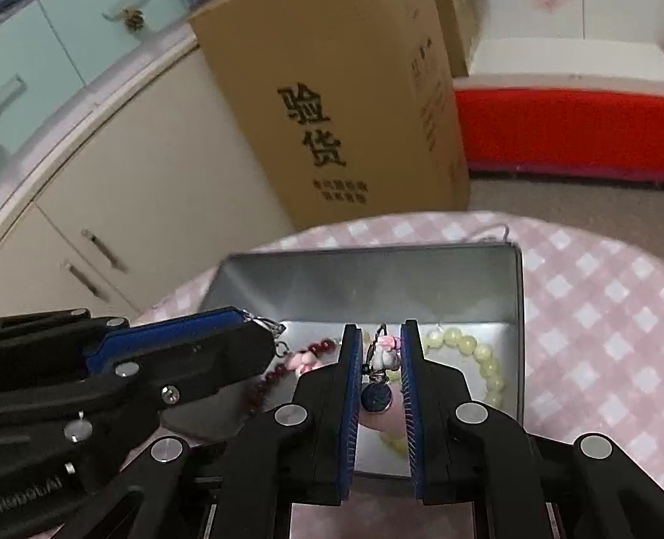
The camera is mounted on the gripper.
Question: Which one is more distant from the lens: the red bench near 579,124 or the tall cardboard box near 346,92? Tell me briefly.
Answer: Farther: the red bench

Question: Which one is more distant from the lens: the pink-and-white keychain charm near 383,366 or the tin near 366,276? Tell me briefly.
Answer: Farther: the tin

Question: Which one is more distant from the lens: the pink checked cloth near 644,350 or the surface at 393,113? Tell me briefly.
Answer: Farther: the surface at 393,113

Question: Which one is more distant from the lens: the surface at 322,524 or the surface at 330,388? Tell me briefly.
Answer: Farther: the surface at 322,524

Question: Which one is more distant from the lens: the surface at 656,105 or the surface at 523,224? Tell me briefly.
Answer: Farther: the surface at 656,105

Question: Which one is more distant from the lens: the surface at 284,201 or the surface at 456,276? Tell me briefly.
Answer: Farther: the surface at 284,201

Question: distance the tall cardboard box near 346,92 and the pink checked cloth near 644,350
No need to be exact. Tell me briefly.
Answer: Roughly 71cm.

